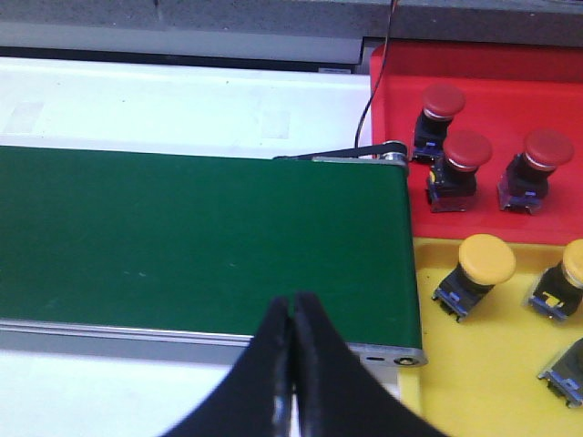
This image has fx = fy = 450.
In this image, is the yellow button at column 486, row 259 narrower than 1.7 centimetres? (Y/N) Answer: N
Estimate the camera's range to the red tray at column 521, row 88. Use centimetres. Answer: Roughly 50.8 centimetres.
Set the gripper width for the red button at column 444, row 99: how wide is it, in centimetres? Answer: Just about 3.6 centimetres.
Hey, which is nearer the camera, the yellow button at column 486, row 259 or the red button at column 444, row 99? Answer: The yellow button sits closer.
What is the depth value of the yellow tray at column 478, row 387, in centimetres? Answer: About 33.5 centimetres from the camera.
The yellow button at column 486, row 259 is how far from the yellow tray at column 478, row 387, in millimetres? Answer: Roughly 101 millimetres in a straight line.
